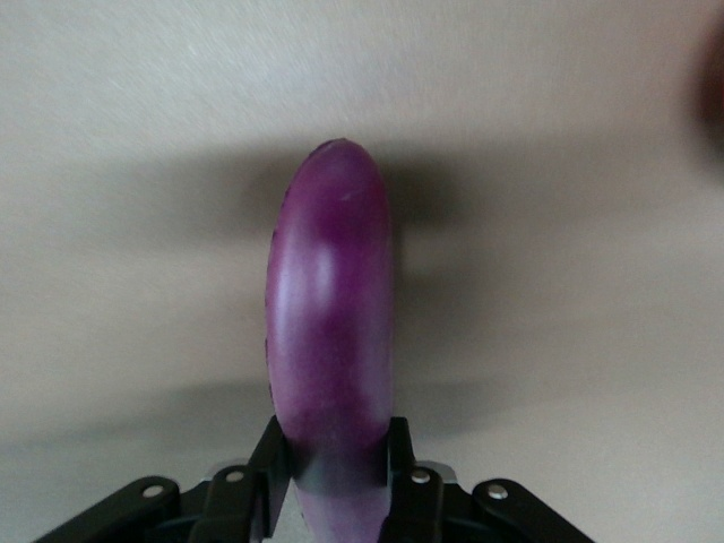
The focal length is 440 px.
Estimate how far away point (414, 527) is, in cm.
8.9
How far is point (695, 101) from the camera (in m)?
0.149
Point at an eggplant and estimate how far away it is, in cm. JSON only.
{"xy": [330, 255], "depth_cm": 11.3}
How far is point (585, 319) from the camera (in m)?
0.174
